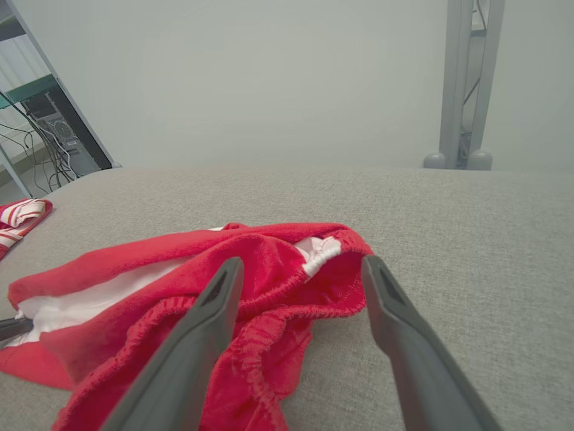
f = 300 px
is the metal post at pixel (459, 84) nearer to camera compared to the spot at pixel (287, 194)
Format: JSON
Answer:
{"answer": false}
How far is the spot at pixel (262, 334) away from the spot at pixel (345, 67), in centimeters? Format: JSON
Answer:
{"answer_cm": 54.0}
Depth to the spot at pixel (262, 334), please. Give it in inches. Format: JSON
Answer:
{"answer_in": 4.5}
